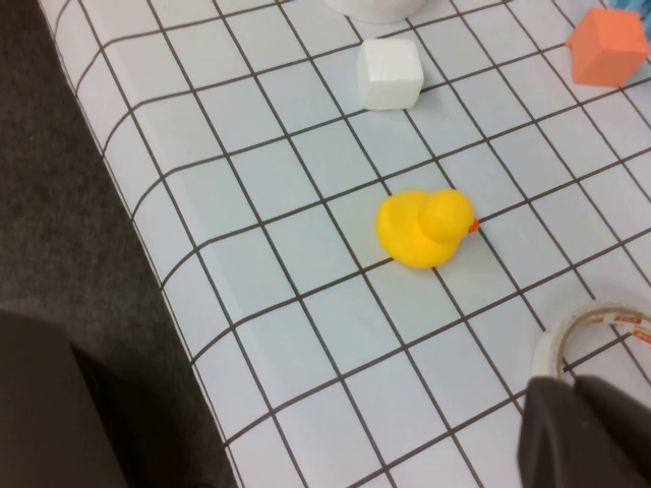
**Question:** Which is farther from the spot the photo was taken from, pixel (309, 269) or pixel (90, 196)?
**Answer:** pixel (90, 196)

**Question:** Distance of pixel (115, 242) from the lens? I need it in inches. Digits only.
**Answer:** 42.4

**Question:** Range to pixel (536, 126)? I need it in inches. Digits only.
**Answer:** 16.6

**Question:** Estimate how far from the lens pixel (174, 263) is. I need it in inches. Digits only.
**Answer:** 14.3

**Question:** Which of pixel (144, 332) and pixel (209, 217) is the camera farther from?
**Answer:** pixel (144, 332)

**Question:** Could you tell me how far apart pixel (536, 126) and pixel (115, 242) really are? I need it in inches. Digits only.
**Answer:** 32.7

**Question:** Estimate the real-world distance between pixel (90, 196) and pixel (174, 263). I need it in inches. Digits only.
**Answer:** 32.1

